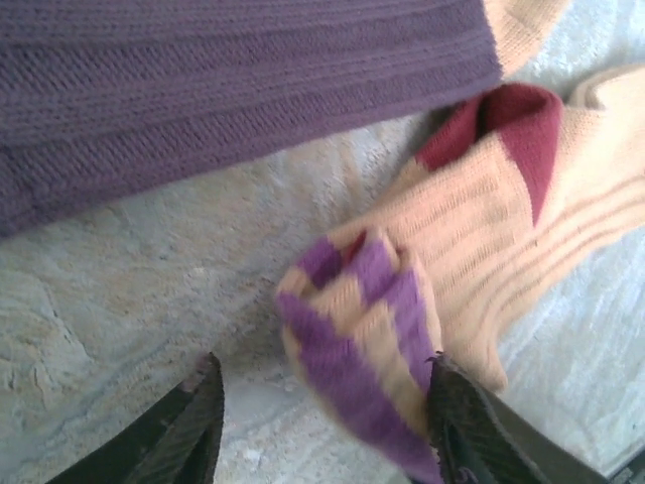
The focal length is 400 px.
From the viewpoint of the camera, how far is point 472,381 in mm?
77

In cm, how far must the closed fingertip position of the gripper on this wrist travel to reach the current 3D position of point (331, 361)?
1.9

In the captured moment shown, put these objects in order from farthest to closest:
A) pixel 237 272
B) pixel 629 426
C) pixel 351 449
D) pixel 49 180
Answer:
pixel 629 426, pixel 351 449, pixel 237 272, pixel 49 180

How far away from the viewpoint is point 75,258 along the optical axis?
0.076m

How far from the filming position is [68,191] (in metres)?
0.063

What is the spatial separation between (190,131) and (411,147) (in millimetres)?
69

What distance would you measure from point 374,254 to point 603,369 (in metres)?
0.254

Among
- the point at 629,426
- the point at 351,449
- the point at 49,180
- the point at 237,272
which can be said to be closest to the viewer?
the point at 49,180

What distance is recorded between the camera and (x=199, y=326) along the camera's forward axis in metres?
0.093

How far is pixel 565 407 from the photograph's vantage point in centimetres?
23.4

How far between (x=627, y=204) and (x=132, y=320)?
216mm

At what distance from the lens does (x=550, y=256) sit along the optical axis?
159 millimetres

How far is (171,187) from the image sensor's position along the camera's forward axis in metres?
0.083

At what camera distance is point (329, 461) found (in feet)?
0.422

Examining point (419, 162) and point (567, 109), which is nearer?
point (419, 162)

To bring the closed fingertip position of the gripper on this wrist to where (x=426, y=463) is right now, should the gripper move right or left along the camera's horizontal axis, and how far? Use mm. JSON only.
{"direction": "right", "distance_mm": 25}

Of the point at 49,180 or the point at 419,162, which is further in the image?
the point at 419,162

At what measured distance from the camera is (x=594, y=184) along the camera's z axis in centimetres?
16.7

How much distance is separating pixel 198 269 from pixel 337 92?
50 millimetres

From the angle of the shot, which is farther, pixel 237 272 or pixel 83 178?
pixel 237 272

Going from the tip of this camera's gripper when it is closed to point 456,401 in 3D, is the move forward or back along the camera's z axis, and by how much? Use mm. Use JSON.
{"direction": "back", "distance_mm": 19}

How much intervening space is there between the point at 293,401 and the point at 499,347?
10.4 cm

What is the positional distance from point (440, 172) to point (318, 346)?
58mm

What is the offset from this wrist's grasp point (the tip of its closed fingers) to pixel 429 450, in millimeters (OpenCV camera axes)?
(25, 18, 1)

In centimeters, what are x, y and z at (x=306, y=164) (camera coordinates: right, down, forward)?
(-0.4, -2.0, 10.0)

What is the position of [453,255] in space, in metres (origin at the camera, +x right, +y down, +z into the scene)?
(0.037, 0.003, 0.110)

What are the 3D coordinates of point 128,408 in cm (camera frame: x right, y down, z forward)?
(-4.4, 3.7, 8.8)
